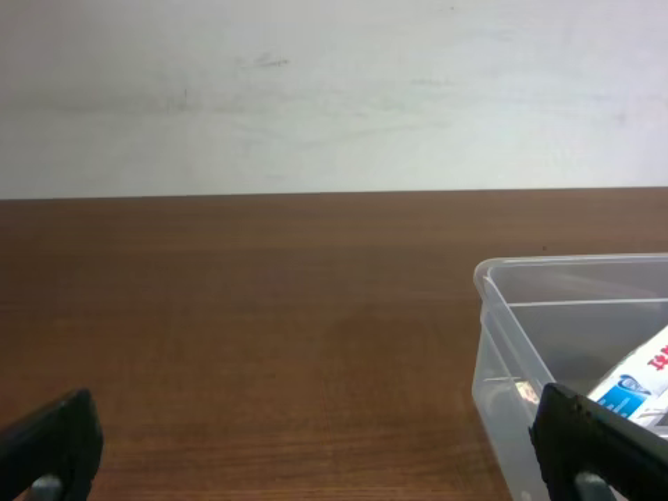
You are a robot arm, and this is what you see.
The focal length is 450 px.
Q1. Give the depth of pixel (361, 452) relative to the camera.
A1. Roughly 27.9 cm.

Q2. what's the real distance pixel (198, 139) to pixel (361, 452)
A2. Roughly 43.9 cm.

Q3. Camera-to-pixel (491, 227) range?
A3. Roughly 53.7 cm.

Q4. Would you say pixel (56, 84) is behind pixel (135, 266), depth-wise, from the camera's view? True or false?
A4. True.

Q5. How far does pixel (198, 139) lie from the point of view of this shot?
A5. Roughly 57.2 cm.

